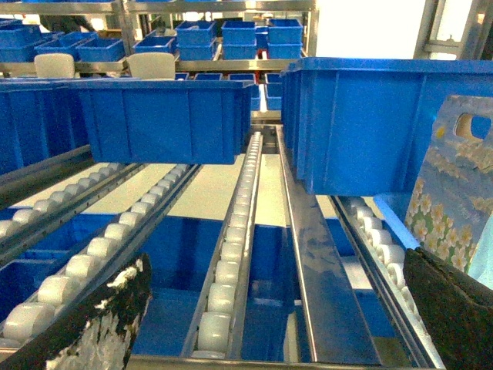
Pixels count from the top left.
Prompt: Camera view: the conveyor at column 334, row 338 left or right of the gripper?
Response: right

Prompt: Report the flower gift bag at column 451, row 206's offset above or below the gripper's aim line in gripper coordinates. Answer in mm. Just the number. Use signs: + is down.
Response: 73

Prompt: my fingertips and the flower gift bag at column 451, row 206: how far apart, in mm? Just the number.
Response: 225

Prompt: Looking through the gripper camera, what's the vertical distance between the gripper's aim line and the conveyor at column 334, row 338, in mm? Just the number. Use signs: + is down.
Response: 112

